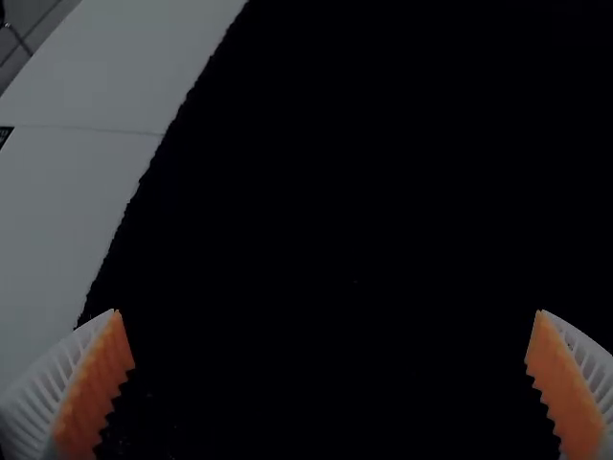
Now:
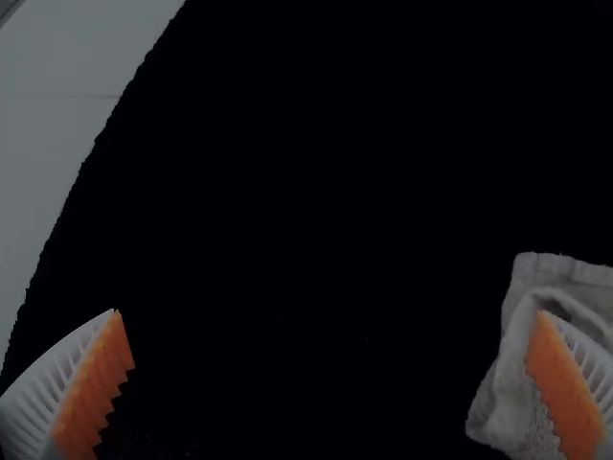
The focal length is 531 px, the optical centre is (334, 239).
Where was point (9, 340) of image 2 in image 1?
hidden
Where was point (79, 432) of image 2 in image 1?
on the gripper
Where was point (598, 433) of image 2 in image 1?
on the gripper
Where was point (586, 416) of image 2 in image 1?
on the gripper
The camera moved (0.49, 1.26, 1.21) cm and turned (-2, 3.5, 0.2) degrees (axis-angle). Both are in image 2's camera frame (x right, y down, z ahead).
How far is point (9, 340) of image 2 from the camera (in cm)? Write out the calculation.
Match in image 1: hidden, so can't triangulate
Estimated depth: about 21.0 cm
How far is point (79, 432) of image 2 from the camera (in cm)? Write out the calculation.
Match in image 1: it moves with the camera, so can't triangulate
Estimated depth: about 9.1 cm
